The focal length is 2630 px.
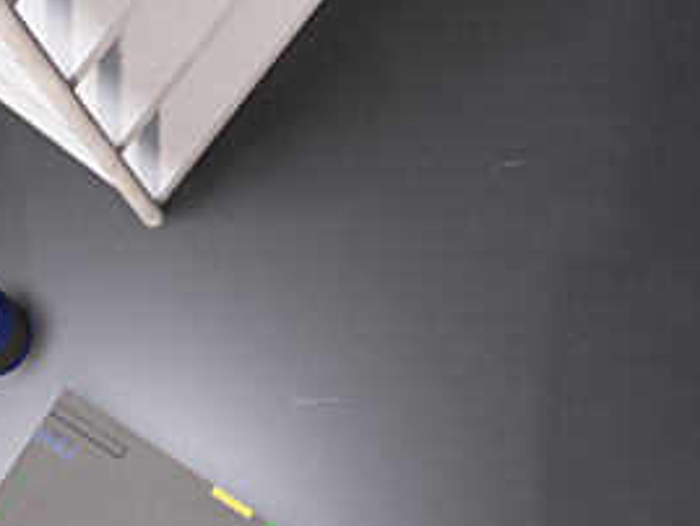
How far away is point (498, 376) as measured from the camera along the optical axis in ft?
4.33

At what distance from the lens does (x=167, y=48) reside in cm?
119.9

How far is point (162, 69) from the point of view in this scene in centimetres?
119.8

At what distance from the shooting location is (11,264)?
52.86 inches
